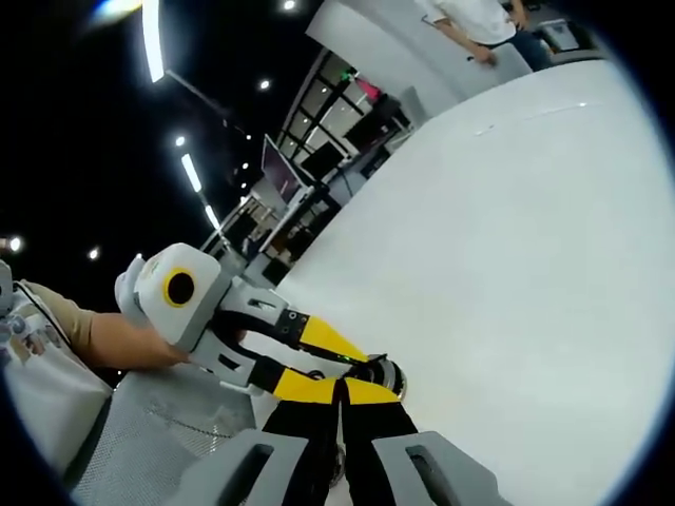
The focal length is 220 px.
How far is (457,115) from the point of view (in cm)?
54.5

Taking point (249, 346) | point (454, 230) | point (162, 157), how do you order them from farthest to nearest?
point (162, 157), point (249, 346), point (454, 230)

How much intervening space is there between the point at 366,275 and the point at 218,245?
4.17 meters

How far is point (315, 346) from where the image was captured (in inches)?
5.48

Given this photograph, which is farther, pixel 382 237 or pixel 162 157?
pixel 162 157

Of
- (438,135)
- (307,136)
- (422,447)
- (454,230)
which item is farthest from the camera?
(307,136)

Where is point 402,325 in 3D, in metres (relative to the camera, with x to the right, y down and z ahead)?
(0.050, 0.046, 0.169)

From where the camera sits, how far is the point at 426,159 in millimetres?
428

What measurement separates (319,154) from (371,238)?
2.32 m

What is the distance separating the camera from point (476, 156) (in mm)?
262

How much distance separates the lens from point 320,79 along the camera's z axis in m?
2.37

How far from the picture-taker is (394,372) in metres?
0.12

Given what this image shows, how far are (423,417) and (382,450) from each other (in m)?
0.07

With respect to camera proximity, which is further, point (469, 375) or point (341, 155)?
point (341, 155)

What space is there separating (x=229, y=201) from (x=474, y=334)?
4509mm

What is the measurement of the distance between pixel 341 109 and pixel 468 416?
356.9 centimetres

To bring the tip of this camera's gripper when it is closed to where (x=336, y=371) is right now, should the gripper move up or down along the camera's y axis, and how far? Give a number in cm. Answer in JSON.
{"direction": "down", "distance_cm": 3.1}

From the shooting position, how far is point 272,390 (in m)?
0.12

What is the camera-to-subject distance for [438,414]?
9.5 centimetres

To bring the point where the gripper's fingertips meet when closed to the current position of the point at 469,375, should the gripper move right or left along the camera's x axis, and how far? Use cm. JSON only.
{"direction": "right", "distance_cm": 6.8}

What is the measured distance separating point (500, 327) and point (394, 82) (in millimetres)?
2201

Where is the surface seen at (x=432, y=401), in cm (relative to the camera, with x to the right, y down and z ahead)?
(5.4, 7.7, 10.4)

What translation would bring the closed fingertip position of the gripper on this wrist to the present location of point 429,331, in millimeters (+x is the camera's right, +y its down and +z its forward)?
(59, -17, 18)

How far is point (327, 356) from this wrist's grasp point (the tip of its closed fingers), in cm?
2.2

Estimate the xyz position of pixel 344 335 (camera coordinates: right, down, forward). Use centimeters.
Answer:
(0.4, 6.8, 21.7)

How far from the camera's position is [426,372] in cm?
12.2

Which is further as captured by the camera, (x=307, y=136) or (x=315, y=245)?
(x=307, y=136)
